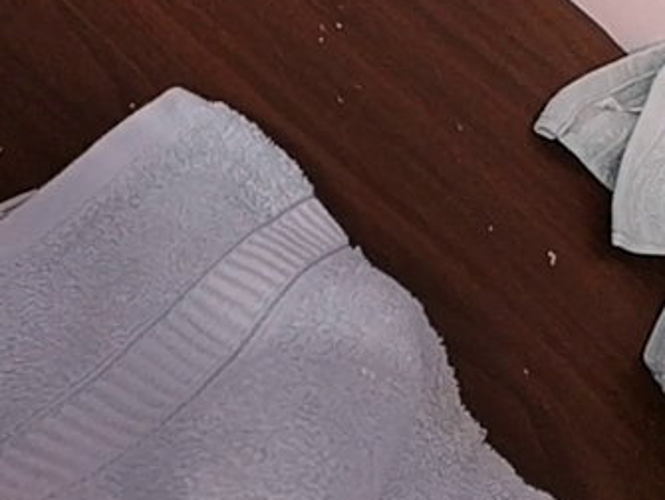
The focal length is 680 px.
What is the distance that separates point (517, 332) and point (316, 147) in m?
0.107

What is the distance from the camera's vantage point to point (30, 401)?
165 mm

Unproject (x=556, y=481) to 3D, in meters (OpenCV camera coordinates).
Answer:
(0.088, 0.089, 0.242)

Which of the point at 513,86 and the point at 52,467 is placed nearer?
the point at 52,467

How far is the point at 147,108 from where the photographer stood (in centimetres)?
21.9

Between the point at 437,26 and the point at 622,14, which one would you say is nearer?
the point at 437,26

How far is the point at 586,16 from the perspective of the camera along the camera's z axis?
0.356m

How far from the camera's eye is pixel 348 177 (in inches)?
10.16

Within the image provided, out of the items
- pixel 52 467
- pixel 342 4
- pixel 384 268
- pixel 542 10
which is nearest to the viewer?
pixel 52 467

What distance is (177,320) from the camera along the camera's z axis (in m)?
0.186

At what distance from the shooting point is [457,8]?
1.042 ft

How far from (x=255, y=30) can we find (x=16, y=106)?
0.335 feet

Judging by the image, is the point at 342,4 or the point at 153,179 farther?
the point at 342,4

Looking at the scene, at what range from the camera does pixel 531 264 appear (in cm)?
27.5

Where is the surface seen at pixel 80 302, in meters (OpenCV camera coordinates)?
(-0.072, 0.015, 0.183)

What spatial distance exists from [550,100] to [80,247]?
23.3 cm

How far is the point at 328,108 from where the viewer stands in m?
0.267

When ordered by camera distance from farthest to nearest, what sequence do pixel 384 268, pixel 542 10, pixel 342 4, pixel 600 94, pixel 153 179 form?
pixel 542 10 > pixel 600 94 > pixel 342 4 > pixel 384 268 > pixel 153 179

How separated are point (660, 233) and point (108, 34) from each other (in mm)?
258

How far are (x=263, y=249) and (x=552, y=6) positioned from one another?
0.244m

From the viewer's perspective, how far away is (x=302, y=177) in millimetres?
228

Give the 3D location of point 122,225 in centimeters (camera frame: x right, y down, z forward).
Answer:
(-6.4, -0.8, 19.9)

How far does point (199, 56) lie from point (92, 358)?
0.133 metres
